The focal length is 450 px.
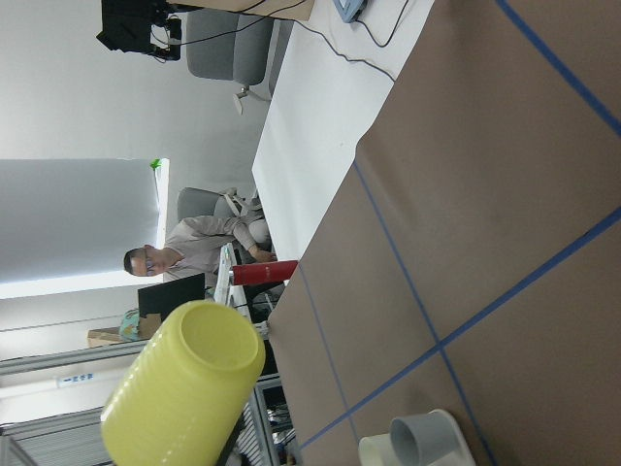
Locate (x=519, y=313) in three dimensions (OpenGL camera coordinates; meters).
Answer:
(0.261, -0.102, -0.563)

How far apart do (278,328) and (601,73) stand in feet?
3.731

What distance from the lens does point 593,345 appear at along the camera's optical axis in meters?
0.477

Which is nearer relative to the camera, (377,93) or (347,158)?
(377,93)

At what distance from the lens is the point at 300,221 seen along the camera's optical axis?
57.28 inches

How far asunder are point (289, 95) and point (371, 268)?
2.612ft

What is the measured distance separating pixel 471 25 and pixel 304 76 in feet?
2.638

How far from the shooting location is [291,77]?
4.717ft

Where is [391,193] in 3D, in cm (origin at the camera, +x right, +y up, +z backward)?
(14.2, 6.7, -79.8)

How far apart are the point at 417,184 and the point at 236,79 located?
198.5 centimetres

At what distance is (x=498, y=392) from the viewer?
1.983 ft

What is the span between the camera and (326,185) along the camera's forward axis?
1.263 m

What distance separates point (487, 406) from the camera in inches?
24.60

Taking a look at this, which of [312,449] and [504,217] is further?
[312,449]

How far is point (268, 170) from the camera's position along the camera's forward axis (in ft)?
5.561

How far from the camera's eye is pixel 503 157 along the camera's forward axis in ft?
1.868

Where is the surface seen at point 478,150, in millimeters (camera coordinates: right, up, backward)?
(226, 109, -606)

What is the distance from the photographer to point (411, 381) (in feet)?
2.575

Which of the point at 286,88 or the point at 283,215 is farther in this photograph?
the point at 283,215

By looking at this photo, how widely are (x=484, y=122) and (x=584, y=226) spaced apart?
19.0cm

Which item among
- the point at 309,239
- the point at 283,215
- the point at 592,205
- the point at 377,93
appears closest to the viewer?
the point at 592,205

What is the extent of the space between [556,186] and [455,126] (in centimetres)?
18.4

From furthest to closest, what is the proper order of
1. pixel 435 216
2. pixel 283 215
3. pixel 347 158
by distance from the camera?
pixel 283 215, pixel 347 158, pixel 435 216
